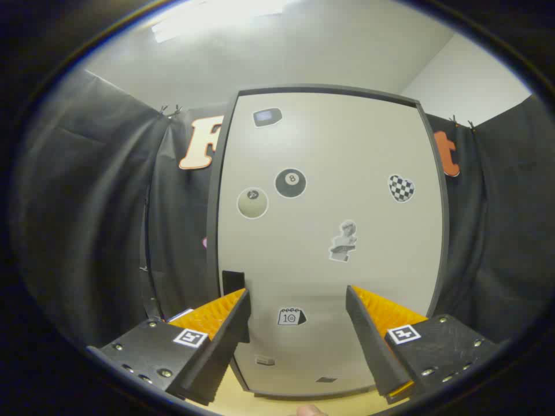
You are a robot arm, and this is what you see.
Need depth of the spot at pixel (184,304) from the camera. 647 millimeters.
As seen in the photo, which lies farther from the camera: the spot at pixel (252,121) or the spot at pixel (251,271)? The spot at pixel (252,121).
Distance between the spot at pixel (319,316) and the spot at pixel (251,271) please 121 millimeters.
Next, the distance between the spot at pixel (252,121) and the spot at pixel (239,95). 88 millimeters.
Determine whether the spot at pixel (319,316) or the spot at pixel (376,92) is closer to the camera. The spot at pixel (319,316).
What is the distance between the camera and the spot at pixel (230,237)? 251 millimeters.
